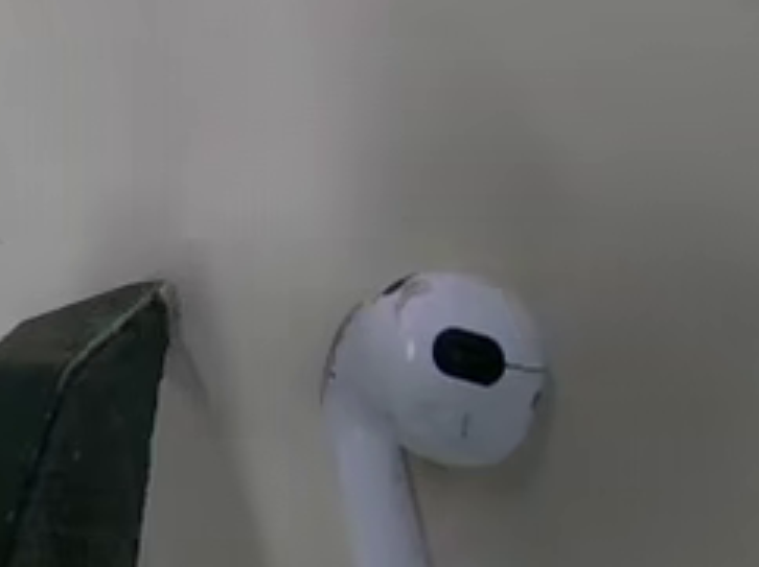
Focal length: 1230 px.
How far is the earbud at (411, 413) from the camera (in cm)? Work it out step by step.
Actual size ≈ 2.3 cm
Opposite edges: (345, 515), (494, 290)
Size in pixels = √((494 - 345)² + (515 - 290)²) = 270 px
Distance = focal length · actual size / size in pixels = 1230 · 2.3 / 270 = 10.5 cm
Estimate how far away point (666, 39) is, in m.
0.101
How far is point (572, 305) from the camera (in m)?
0.103
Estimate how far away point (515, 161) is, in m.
0.102
